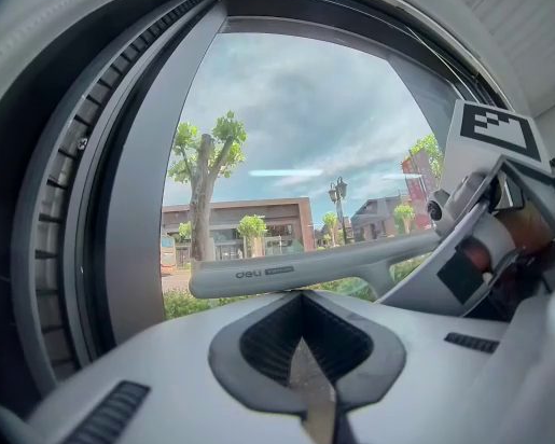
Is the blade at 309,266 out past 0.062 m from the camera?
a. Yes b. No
a.
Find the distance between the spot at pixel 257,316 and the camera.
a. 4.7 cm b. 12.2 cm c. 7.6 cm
c.
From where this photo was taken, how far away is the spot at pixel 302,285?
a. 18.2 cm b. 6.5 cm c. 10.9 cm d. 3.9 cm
c.
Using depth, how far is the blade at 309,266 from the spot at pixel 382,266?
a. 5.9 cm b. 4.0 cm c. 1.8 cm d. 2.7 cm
a.
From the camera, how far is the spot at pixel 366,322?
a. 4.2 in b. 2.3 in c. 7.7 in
b.
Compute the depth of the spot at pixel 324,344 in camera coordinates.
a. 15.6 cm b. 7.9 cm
b.
